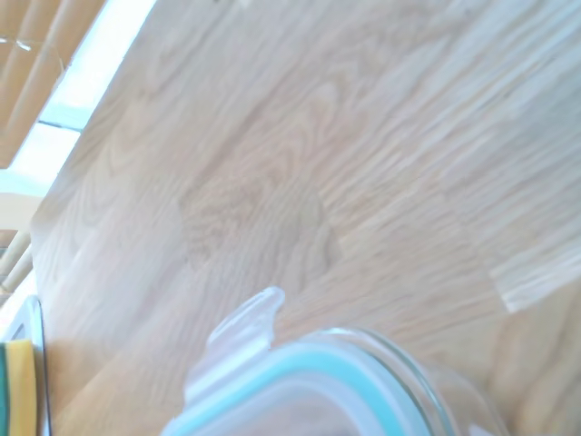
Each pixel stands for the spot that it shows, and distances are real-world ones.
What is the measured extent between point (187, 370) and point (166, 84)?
0.177m

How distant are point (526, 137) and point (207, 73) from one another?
0.646ft

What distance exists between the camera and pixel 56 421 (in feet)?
1.384

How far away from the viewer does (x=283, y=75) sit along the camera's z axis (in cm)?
25.9

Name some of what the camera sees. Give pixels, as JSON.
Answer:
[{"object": "lid", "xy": [309, 385]}]

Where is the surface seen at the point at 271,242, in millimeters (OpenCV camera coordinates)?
(-12, 10, 253)

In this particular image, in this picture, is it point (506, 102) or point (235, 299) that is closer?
point (506, 102)

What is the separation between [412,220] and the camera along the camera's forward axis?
195 millimetres

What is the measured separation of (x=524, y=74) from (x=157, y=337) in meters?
0.243

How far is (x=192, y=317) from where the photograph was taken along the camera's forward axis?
29.5 cm

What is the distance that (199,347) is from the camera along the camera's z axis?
0.941 ft

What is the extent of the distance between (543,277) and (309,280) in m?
0.098

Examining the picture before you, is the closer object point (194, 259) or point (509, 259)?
point (509, 259)

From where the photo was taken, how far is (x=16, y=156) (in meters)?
0.553

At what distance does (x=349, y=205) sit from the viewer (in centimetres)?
21.9

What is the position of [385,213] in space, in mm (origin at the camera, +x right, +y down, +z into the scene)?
(33, -3, 205)

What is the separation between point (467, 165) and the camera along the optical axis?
182mm

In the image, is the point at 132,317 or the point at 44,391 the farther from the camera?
the point at 44,391
